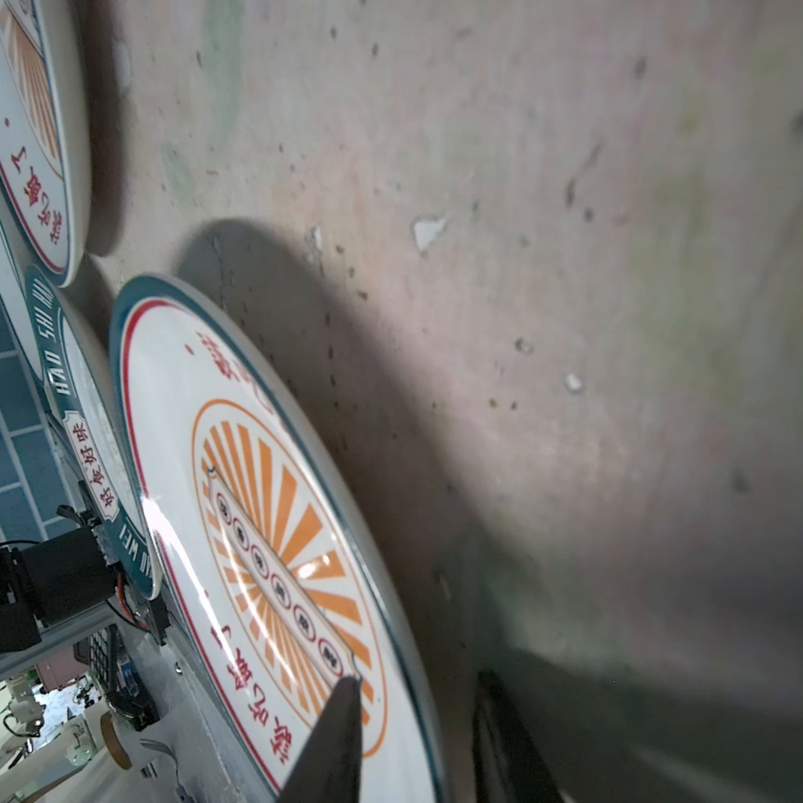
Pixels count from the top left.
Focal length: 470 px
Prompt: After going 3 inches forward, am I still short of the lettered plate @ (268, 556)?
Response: no

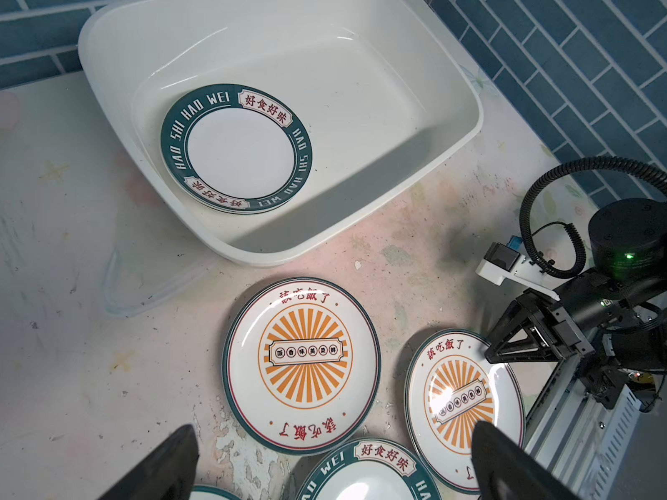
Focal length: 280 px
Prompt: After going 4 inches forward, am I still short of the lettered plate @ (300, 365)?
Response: yes

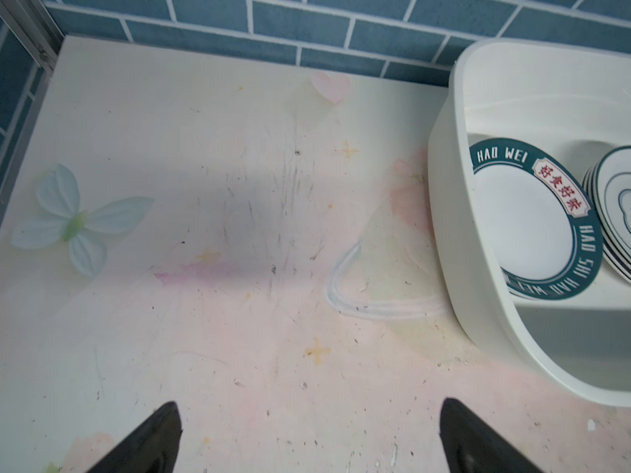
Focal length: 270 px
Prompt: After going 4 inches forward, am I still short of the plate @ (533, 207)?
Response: yes

